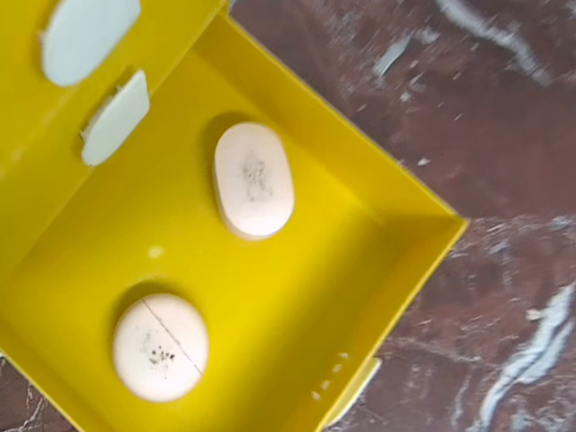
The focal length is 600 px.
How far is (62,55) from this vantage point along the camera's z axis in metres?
0.148

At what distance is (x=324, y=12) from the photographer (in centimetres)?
38.5

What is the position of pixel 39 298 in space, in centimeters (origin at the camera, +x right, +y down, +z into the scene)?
(-13.4, 4.1, 31.2)

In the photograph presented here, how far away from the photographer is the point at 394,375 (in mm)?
348

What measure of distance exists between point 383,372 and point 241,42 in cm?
18.5

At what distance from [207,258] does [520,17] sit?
25.6cm

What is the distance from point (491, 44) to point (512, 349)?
7.02 inches

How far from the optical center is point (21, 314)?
12.13 inches

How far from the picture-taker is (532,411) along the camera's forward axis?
359 mm

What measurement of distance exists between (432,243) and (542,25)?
19.0cm

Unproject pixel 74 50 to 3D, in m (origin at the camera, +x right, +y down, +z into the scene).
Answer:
(-0.058, -0.042, 0.153)

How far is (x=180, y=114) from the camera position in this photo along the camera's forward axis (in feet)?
1.138

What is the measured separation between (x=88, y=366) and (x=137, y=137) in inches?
4.78

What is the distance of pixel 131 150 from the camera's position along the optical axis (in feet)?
1.104

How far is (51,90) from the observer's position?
0.171 meters

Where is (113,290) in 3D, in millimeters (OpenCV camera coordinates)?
(-97, 37, 321)

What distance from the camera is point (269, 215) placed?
1.047 feet
